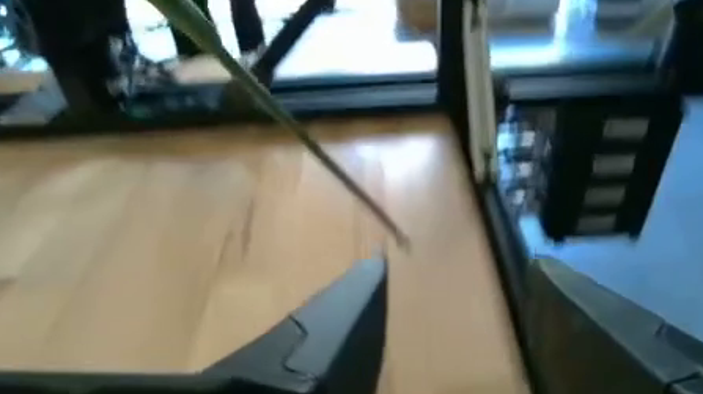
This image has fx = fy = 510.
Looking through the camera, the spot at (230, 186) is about 442 mm away.
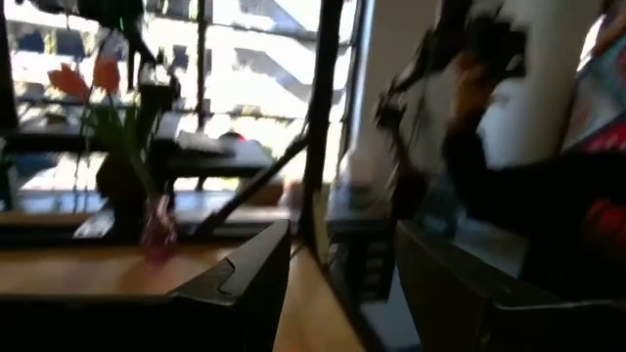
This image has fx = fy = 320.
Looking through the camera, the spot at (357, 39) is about 3275 mm away.
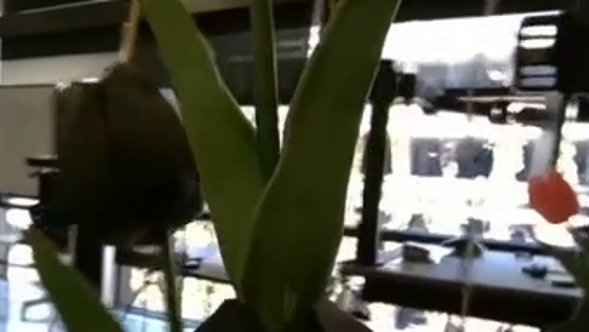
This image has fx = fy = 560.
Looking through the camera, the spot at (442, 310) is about 984 mm away.
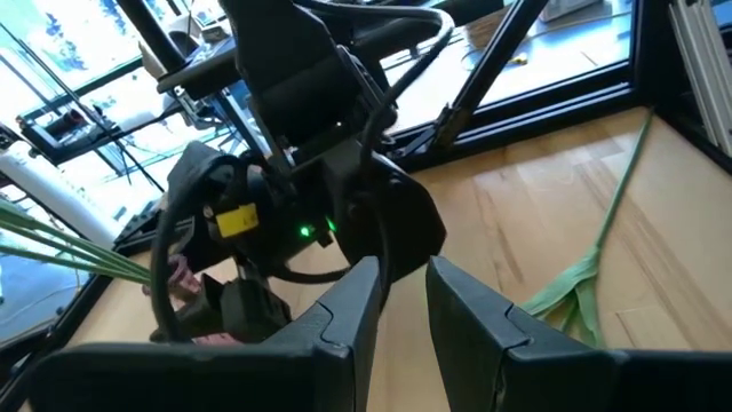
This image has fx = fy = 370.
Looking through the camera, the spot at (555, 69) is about 501 mm away.
